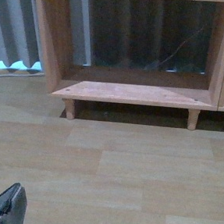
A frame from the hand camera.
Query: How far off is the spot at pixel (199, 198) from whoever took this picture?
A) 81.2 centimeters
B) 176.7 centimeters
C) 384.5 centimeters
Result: A
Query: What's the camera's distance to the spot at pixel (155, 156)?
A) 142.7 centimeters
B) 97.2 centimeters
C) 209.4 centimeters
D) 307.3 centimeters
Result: B
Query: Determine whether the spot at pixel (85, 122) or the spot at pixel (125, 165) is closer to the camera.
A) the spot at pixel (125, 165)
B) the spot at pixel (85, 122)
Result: A
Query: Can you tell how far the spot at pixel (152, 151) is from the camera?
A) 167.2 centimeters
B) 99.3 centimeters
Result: B
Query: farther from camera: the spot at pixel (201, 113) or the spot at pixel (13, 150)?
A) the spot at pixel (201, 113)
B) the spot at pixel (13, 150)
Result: A
